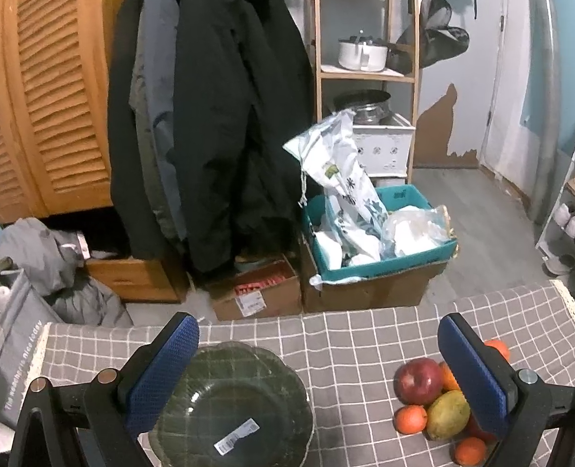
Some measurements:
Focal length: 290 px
<question>Looking at this photo, what's the depth of the green dish at pixel (229,421)? In inches, please. Reply in plain English.</question>
<answer>The camera is 13.9in from the green dish at pixel (229,421).</answer>
<question>camera to the spot at (521,183) distance pls
In inches, please. Reply in plain English.</question>
<answer>About 54.0in from the camera.</answer>
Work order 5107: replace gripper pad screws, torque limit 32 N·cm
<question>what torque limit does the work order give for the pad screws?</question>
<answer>32 N·cm</answer>
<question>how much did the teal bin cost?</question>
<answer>Can't tell from a photo.</answer>
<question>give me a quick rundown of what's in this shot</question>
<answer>A blue two-fingered gripper is over a checkered cloth with a dark green plate and a group of fruit, with hanging dark clothes, a teal bin of plastic bags and a shelf of pots behind.</answer>
